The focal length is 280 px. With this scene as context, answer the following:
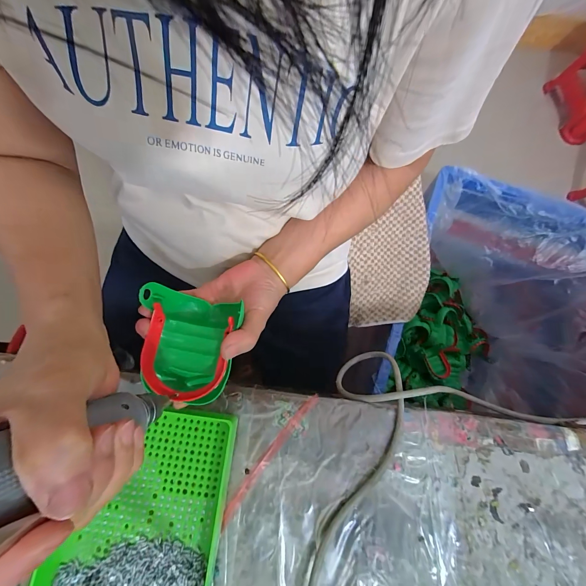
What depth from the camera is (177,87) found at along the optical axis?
0.594ft

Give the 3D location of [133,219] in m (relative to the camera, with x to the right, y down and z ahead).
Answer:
(-0.202, -0.092, 0.348)

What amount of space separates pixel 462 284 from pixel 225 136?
97.6 centimetres

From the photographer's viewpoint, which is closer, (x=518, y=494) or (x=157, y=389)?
(x=157, y=389)

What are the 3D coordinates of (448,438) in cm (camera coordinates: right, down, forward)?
(16.4, 15.4, 29.1)

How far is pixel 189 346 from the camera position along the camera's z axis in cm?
26.2

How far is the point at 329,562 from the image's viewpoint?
0.858 feet

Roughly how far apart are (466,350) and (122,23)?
3.199ft

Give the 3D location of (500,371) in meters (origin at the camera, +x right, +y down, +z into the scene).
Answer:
(0.574, 0.216, 0.760)

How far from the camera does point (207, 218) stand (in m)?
0.304

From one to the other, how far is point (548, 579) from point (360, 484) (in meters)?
0.184

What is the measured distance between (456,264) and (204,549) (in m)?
1.024

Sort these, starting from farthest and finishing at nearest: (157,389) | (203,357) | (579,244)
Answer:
(579,244) → (203,357) → (157,389)

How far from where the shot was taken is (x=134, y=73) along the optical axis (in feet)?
0.564

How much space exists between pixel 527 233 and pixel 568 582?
0.664 meters

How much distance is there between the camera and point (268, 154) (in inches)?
8.02

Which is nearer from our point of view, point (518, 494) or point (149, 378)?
point (149, 378)

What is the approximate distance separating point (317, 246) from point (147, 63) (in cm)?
21.2

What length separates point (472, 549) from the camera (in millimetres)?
264

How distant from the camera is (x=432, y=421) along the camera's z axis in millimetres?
297

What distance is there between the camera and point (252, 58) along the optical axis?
170 millimetres

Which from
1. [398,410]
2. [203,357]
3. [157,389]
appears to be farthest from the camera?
[398,410]
